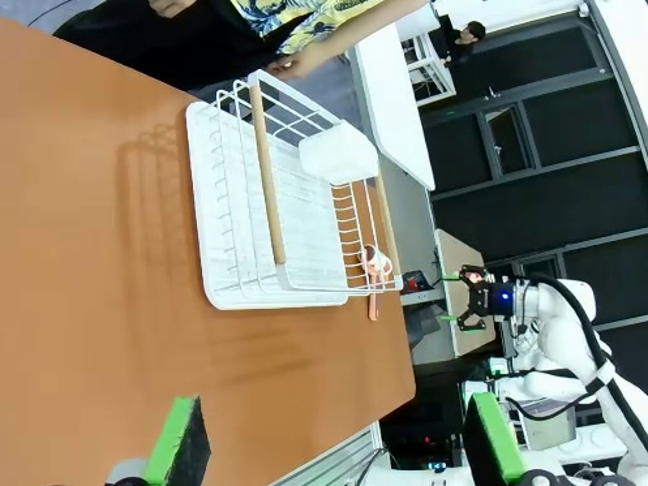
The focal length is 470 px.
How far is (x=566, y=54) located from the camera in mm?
3665

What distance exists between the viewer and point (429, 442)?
2.323 metres

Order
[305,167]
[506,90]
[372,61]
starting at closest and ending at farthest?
[305,167]
[372,61]
[506,90]

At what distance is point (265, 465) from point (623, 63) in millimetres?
4149

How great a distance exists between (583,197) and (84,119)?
396.0 centimetres

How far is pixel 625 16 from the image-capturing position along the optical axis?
3.218m

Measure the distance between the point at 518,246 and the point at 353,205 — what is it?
3.141 metres

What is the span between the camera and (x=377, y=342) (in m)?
1.089

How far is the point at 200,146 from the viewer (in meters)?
0.682

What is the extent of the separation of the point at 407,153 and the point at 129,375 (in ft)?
4.871

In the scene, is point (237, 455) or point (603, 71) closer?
point (237, 455)

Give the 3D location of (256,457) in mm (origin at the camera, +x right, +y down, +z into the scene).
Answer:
(-97, 303, 616)

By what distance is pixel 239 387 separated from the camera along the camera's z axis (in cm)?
63.1

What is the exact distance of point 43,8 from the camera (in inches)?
53.49

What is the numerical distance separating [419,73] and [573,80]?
1420mm

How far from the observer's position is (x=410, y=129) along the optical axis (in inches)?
75.49

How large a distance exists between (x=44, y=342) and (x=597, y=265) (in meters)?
4.038

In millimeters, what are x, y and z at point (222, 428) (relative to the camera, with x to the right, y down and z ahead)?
(-135, 241, 577)

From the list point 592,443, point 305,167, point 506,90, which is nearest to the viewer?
point 305,167

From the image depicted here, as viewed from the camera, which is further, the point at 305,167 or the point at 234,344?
the point at 305,167

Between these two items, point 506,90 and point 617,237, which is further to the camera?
point 506,90

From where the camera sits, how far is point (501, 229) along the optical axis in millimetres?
3890

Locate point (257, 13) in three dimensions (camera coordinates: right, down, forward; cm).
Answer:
(-12.8, -44.4, 83.6)
